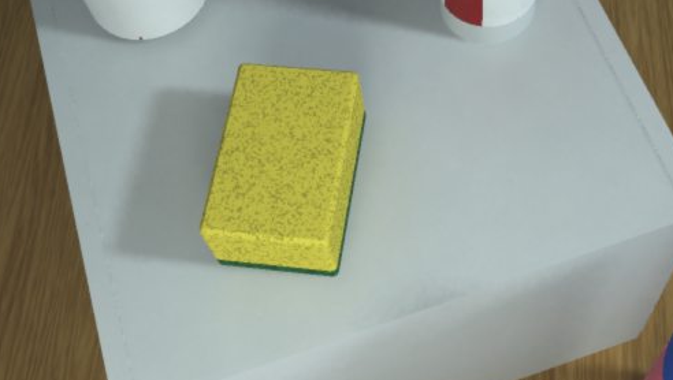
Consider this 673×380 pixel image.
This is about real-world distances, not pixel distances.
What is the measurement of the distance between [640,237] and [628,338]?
0.18m

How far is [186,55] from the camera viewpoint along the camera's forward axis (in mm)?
506

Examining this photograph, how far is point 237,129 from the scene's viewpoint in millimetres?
437

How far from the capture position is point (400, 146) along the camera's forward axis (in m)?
0.47

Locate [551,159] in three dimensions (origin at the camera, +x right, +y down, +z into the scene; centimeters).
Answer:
(10.3, -1.5, 45.4)

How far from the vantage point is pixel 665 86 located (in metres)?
0.68

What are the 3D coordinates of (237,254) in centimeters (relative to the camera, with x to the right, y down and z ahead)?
(-4.5, 2.9, 43.4)

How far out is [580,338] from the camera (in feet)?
1.83

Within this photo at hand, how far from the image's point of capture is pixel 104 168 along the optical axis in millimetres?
482

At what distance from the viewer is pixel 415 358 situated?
49.0cm

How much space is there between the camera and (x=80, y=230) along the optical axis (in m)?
0.47

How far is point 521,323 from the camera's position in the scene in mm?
494

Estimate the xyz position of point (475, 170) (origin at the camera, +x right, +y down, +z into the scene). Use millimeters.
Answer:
(66, -10, 456)
